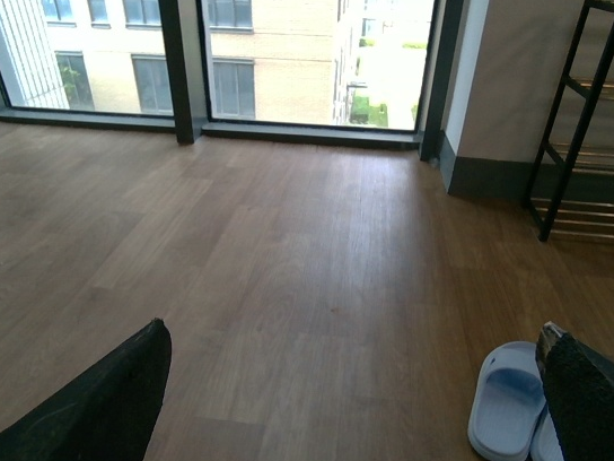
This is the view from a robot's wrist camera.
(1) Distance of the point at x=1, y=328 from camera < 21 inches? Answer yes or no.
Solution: no
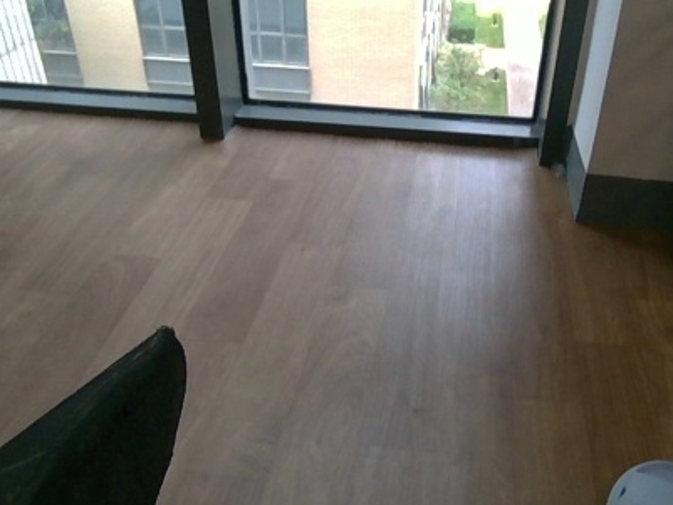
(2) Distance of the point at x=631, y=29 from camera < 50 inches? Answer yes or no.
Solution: yes
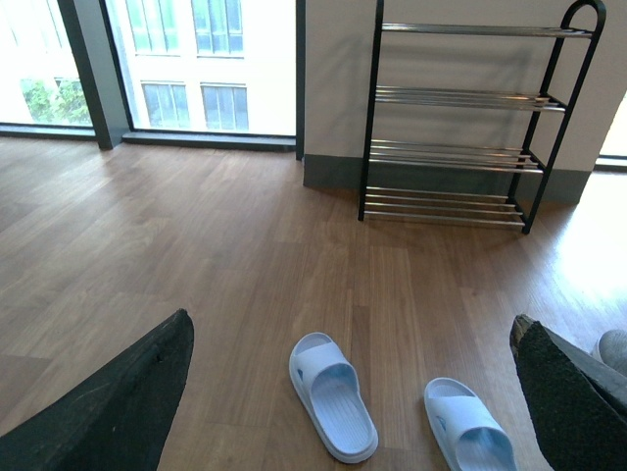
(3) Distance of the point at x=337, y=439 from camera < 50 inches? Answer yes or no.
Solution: yes
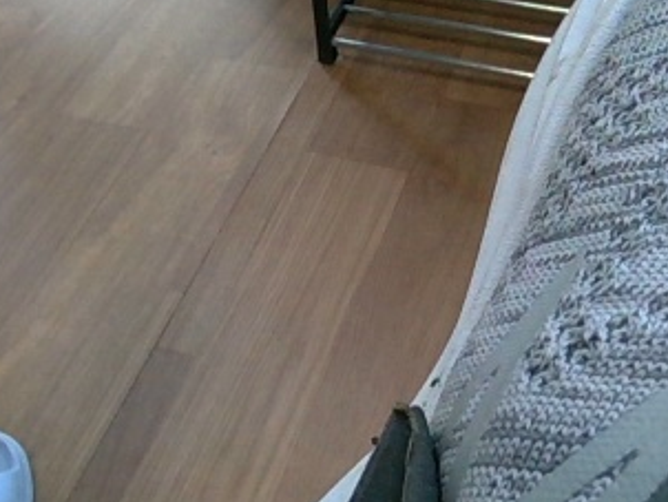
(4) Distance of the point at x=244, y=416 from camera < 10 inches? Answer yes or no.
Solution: no
